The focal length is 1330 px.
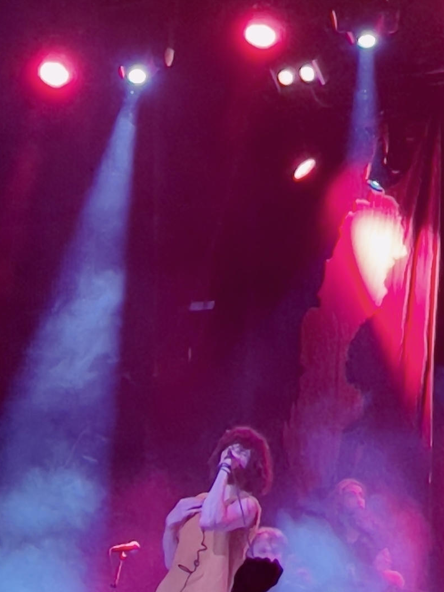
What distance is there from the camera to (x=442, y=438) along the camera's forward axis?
10.3 metres

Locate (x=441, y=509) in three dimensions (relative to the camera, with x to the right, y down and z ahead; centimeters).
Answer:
(168, 163, 1011)

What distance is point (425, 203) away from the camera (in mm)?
10686

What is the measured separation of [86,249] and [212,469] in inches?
82.4

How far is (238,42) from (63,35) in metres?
1.32

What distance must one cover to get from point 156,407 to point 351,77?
3.07m

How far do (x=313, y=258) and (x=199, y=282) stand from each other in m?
0.96

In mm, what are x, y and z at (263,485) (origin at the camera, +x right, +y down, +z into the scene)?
(227, 1042, 7304)

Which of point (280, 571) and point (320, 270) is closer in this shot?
point (280, 571)

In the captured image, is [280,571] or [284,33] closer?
[280,571]

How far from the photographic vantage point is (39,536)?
10796 mm

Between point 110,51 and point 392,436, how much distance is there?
365 centimetres

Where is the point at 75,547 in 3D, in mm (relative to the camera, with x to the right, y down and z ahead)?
(-1193, 2048, 10776)

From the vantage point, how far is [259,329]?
11.0 meters

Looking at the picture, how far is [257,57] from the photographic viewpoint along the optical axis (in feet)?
33.6

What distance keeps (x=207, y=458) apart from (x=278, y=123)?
9.24 ft

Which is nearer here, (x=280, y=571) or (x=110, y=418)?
(x=280, y=571)

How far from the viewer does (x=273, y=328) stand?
35.9ft

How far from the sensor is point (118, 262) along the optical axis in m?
11.0

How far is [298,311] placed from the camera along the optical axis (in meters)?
10.9

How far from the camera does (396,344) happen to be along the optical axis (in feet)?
34.7
